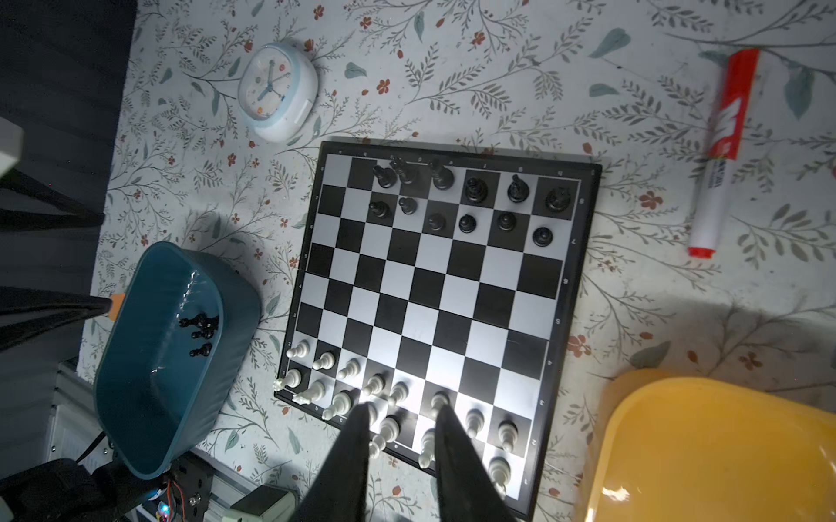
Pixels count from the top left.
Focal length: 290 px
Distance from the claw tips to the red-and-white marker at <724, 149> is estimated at 29.1 centimetres.
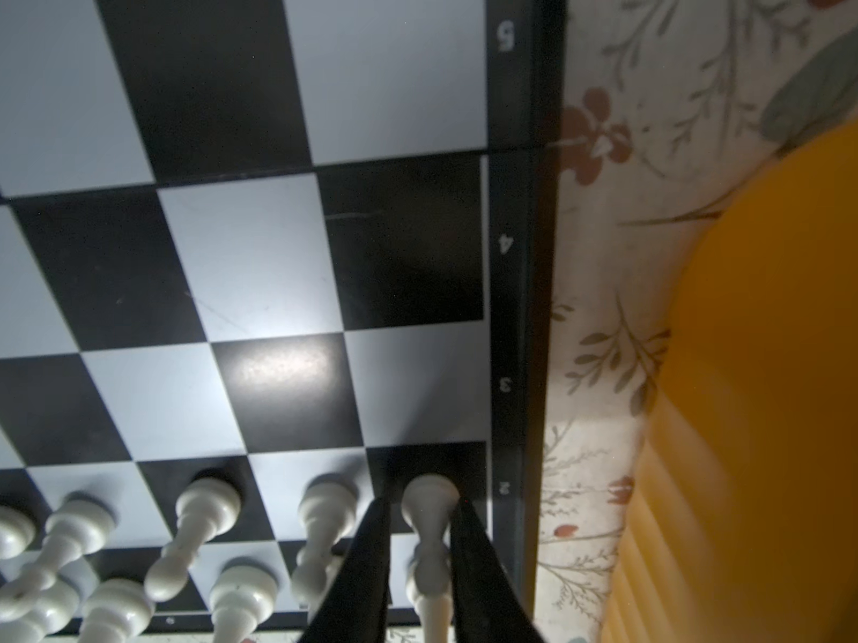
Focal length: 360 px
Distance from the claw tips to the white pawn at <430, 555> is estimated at 1.0 centimetres.
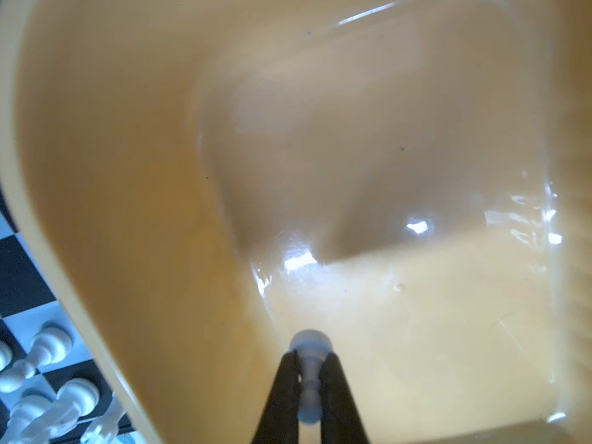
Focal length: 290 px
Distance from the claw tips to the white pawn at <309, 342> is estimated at 0.8 centimetres.
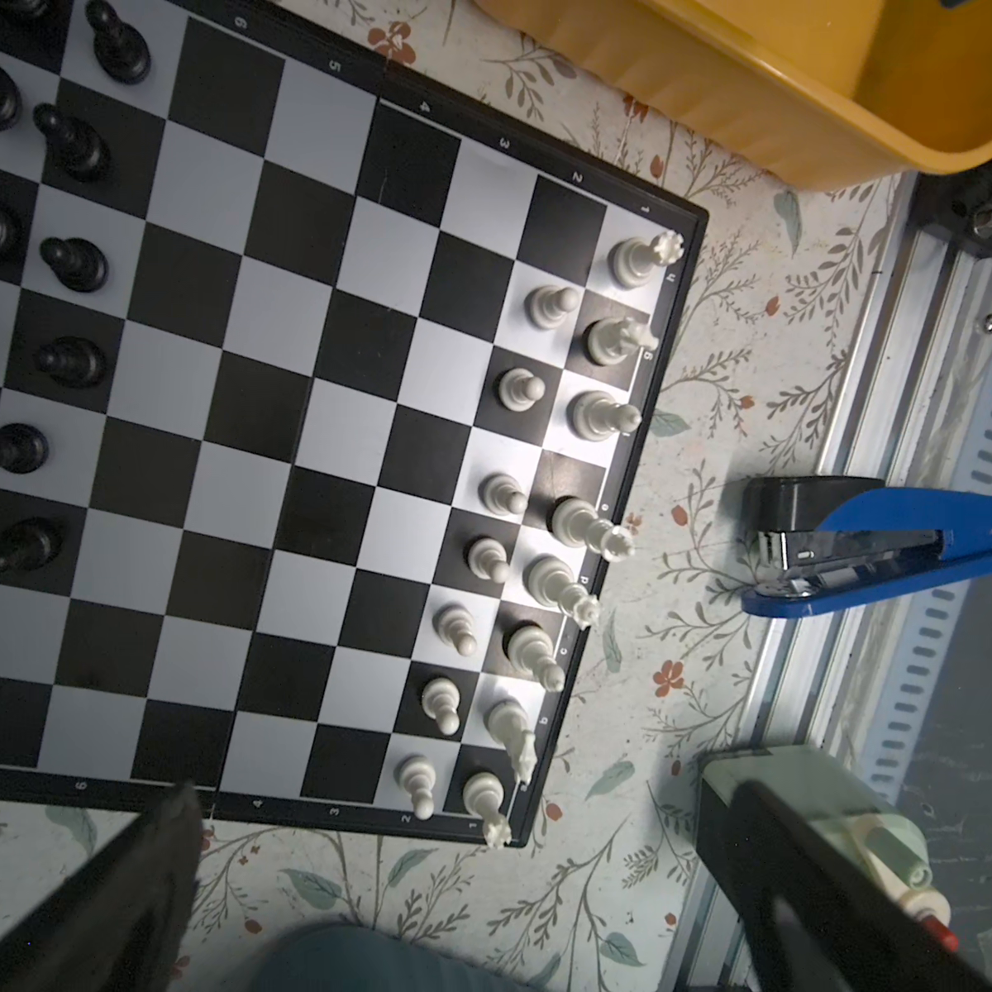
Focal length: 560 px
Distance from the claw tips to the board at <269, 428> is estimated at 15.4 centimetres.
